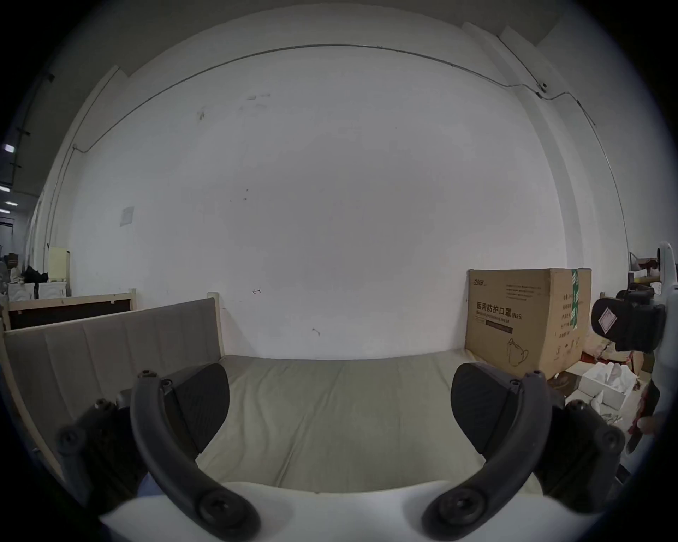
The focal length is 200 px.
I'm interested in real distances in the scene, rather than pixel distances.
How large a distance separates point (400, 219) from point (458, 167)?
615mm

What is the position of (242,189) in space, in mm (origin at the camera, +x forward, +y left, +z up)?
(1062, 588, 502)

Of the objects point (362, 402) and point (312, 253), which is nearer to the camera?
point (362, 402)

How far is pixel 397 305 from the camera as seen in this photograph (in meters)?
1.077

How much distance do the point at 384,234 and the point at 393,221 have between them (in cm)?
9.3

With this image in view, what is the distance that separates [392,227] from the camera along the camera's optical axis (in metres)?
1.080

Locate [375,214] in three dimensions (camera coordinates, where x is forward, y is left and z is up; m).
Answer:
(1.079, -0.199, 0.324)

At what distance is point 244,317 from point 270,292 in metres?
0.219

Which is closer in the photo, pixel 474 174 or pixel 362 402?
pixel 362 402

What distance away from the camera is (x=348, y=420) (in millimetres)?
537

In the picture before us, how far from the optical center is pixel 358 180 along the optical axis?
1078mm

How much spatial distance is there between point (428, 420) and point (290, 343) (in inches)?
31.71

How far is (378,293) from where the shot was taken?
1076 mm

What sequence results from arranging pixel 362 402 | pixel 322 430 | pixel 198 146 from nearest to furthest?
pixel 322 430 < pixel 362 402 < pixel 198 146

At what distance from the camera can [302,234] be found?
107.0 centimetres

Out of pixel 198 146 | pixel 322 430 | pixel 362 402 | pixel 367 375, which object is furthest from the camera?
pixel 198 146

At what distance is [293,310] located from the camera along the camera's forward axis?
3.495 ft

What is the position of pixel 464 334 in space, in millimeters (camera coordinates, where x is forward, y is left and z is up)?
(1083, -800, -398)

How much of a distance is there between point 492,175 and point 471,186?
10.72 inches

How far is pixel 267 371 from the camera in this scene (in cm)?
88.4

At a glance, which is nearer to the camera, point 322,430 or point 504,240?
point 322,430

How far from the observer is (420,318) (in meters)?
1.079

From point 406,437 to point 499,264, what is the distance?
1238 millimetres
